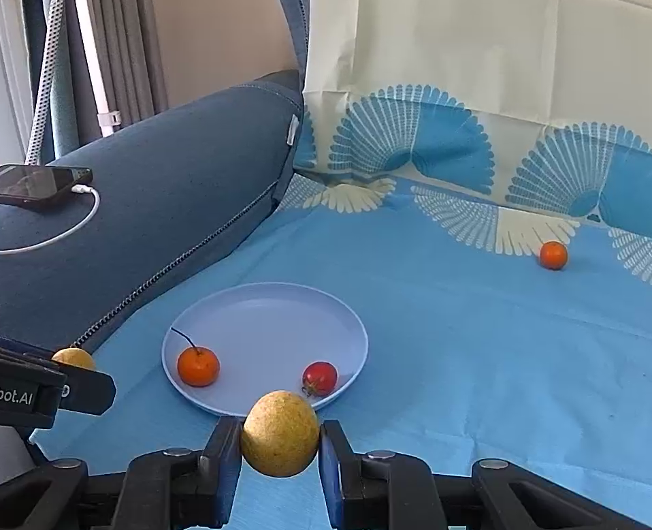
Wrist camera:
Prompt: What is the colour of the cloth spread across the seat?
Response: The cloth is blue.

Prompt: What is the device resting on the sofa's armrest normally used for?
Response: It is normally used for making calls and communicating with others.

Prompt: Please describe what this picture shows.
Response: A robotic gripper holds a yellowish, round, fruit-like item near a plate bearing an orange item and a red item, on a sofa covered with patterned cloth, with a phone plugged into a cable on the armrest.

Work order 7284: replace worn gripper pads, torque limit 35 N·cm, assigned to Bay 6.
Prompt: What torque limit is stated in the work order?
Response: 35 N·cm

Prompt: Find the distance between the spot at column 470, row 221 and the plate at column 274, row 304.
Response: 0.335 m.

